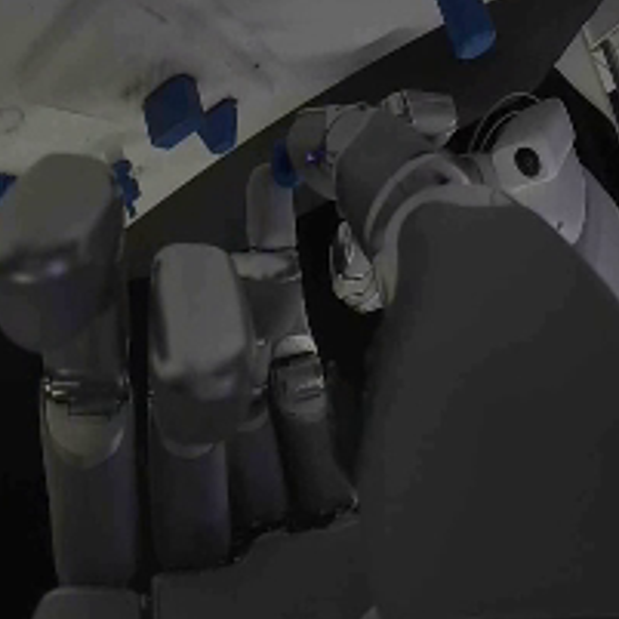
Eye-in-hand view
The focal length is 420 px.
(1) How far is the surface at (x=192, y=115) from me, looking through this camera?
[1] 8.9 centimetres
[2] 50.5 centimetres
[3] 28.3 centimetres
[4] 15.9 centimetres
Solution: 4
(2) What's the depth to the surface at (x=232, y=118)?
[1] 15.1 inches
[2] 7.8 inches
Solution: 2
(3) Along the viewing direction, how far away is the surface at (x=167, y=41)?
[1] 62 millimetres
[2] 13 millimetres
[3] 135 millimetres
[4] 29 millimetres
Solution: 3
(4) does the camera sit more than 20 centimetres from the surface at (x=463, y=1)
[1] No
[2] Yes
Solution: 1
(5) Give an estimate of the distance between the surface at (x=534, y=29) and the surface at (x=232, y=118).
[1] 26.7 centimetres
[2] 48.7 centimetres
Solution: 1
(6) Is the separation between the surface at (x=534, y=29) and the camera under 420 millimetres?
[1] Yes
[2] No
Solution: 1
